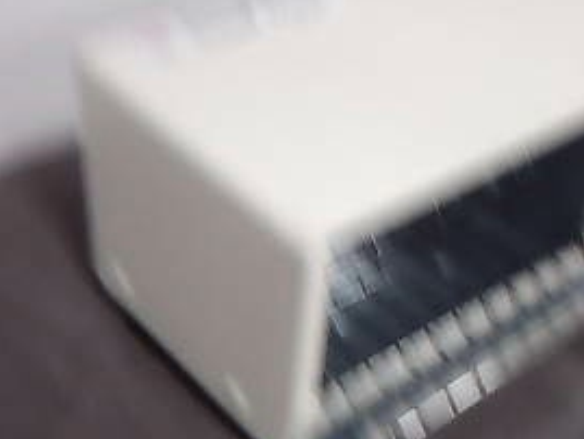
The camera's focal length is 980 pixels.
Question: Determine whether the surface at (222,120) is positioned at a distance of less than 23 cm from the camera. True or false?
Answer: False

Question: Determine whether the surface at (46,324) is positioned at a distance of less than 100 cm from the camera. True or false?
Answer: True

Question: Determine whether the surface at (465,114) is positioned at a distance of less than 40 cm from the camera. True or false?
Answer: False

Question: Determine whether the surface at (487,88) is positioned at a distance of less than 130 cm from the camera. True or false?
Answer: True

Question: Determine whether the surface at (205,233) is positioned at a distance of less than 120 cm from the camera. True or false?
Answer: True

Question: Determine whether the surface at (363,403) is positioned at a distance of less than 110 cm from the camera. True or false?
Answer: True

